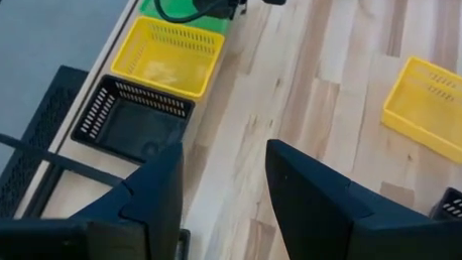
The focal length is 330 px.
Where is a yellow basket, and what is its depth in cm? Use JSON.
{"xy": [443, 110], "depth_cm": 52.5}
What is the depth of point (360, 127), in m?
0.532
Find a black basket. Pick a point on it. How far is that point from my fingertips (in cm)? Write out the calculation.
Where the fingertips would meet: at (224, 156), depth ≈ 11.0 cm
Black basket: at (135, 117), depth ≈ 54.8 cm
Forward = object depth − fingertip depth = 54.8 − 11.0 = 43.8 cm
Right of the fingertips ≈ -10.7 cm
Down from the fingertips ≈ 1.2 cm
Straight-line distance = √(forward² + right² + down²) = √(43.8² + (-10.7)² + 1.2²) = 45.1 cm
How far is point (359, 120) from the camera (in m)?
0.537
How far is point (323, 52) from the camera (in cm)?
59.7
